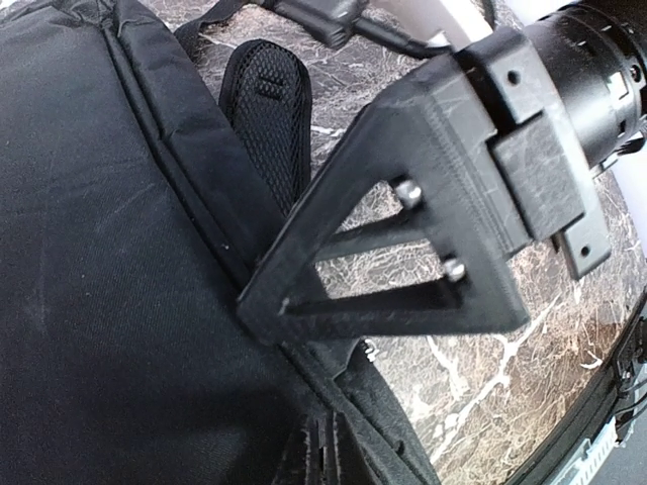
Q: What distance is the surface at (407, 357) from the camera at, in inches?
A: Approx. 9.1 inches.
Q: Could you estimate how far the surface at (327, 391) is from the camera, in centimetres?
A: Approx. 11.9 centimetres.
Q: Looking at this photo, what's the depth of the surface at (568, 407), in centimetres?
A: Approx. 26.7 centimetres.
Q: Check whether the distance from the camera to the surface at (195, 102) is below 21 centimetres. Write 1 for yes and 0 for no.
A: 1
